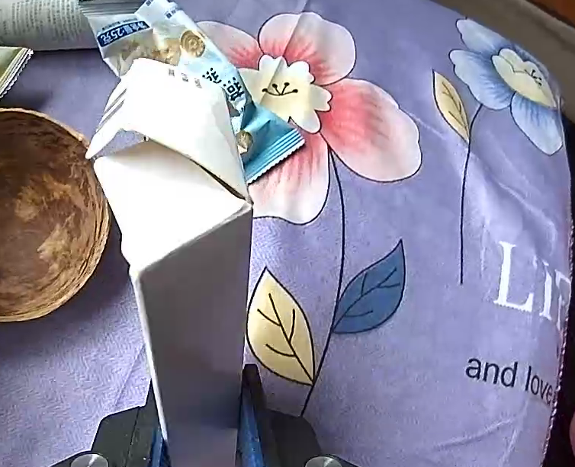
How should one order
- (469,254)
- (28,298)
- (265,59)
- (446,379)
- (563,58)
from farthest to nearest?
(563,58)
(265,59)
(469,254)
(446,379)
(28,298)

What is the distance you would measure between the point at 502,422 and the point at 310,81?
0.222 meters

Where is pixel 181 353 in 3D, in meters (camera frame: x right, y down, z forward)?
(-0.018, 0.021, 0.077)

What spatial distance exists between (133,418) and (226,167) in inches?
2.29

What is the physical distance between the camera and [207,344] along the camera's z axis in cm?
8.1

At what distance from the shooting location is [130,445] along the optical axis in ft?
0.272

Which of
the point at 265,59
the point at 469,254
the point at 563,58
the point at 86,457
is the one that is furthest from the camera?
the point at 563,58

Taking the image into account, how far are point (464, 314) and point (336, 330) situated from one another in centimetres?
7.2

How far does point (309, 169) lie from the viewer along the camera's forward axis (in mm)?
251

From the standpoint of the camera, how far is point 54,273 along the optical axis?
195 millimetres

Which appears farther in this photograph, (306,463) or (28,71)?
(28,71)

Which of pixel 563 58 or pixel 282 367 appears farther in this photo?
pixel 563 58

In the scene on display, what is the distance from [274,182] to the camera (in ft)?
0.799

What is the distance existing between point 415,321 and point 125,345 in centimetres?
13.9

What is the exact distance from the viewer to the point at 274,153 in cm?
24.2

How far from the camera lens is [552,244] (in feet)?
0.843

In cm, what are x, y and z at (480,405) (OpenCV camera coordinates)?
(9.9, 8.3, 21.0)

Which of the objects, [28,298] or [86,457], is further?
[28,298]

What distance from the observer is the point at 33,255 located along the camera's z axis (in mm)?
201

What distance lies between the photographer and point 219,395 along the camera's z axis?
0.305 ft

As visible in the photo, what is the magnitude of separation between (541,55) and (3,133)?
95.0cm

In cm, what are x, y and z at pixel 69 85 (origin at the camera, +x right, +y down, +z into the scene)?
(-12.9, -9.3, 25.3)

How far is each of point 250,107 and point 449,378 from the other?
169 millimetres
